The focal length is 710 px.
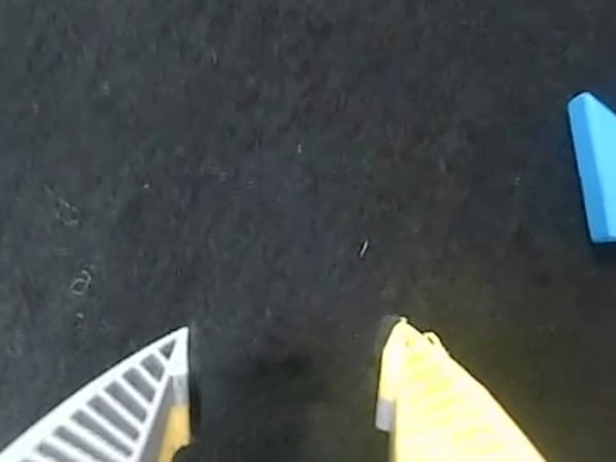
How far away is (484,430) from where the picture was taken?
0.345 feet

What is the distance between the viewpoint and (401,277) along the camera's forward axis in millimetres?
165

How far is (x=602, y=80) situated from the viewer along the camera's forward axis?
0.591ft

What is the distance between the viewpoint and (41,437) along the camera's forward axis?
0.096 meters

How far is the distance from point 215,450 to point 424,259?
64mm

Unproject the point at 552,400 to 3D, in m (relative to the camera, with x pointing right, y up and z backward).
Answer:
(0.055, -0.038, -0.167)

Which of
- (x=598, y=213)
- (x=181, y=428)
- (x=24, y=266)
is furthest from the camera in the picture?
(x=598, y=213)

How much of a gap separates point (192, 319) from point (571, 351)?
87 mm

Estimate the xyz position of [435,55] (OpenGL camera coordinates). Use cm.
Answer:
(3.0, 4.2, -17.4)

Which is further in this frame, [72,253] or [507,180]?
[507,180]

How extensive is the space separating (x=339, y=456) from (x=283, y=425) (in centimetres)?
1.4

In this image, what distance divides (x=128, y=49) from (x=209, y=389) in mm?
79

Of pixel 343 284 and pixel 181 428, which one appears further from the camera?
pixel 343 284

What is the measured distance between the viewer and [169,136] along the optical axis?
0.523 ft

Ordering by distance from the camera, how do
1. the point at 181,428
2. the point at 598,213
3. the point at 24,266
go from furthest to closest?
the point at 598,213
the point at 24,266
the point at 181,428

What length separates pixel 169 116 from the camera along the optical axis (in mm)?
160

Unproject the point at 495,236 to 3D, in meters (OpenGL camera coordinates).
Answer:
(0.043, -0.001, -0.170)

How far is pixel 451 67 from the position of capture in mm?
174

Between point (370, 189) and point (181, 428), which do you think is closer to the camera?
point (181, 428)

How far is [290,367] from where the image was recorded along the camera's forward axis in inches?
6.19

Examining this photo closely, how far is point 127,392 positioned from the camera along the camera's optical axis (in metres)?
0.109

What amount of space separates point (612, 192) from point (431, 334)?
2.03 inches

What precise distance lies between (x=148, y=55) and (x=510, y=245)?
0.310 ft
